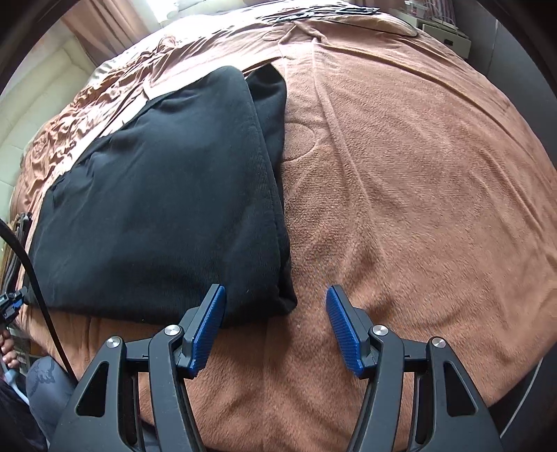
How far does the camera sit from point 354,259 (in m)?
0.133

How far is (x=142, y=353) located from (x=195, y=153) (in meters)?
0.142

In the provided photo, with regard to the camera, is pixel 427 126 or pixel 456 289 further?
pixel 427 126

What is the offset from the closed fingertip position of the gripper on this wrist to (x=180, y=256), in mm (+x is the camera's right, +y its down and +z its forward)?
(-63, -23, 1)

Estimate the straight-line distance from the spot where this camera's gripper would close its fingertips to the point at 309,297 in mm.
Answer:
20

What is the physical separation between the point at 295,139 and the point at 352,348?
0.163m

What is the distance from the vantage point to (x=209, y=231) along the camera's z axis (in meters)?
0.133

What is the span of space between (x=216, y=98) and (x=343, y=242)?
7.00 inches

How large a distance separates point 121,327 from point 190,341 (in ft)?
0.467

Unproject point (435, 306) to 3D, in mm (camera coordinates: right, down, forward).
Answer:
(107, 48, 112)

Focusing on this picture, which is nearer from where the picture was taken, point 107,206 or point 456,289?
point 456,289

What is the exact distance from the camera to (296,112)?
0.612 ft

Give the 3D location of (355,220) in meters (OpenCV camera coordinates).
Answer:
(0.053, -0.010, 0.141)

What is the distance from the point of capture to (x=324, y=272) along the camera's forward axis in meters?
0.136

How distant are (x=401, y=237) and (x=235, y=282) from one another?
113 millimetres

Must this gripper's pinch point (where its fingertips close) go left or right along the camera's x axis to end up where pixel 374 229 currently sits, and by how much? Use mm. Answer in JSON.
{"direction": "right", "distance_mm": 65}

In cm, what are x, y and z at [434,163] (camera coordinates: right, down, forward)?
(13.6, -6.2, 14.4)

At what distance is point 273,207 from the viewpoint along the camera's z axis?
0.129 meters

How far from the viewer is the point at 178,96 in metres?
0.200

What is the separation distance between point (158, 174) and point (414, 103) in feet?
0.871

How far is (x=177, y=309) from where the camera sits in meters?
0.122

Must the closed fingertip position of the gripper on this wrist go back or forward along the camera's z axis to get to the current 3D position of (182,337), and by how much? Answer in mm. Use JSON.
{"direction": "back", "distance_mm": 61}

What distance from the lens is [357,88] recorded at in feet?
0.629

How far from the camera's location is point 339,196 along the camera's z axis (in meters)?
0.149
